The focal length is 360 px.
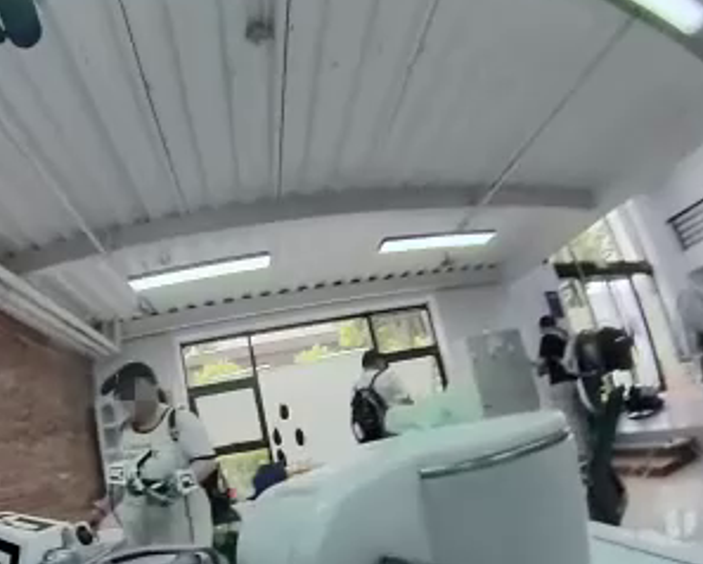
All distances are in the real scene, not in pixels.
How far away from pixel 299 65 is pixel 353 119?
56.8 centimetres

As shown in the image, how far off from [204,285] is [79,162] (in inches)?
86.42

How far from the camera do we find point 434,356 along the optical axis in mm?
4834

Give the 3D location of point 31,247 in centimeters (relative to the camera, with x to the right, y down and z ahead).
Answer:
(-256.9, -45.1, 231.0)

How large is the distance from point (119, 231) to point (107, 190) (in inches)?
19.18

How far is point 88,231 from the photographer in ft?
7.129

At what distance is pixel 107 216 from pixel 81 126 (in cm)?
88.2

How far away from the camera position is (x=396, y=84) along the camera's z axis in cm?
221.6

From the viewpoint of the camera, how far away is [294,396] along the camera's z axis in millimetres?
4392

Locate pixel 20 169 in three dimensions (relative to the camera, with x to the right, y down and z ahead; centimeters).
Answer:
(-197.0, -84.9, 169.9)

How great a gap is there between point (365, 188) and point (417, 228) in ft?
3.404

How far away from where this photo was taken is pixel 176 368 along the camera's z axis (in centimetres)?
404.5

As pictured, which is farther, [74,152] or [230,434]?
[230,434]

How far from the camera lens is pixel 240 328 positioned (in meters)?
4.516

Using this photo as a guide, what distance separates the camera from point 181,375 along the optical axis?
158.54 inches

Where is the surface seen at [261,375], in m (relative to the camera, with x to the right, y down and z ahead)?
(-1.150, 1.185, 4.402)

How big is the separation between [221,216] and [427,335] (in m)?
3.218

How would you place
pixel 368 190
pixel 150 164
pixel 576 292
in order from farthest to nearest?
pixel 576 292 → pixel 368 190 → pixel 150 164

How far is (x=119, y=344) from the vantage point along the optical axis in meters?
3.911

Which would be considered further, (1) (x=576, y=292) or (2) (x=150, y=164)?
(1) (x=576, y=292)

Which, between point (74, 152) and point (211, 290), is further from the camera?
point (211, 290)

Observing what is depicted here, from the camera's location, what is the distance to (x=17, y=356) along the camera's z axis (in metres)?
2.318

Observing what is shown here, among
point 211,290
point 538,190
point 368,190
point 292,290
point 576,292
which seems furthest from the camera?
point 576,292
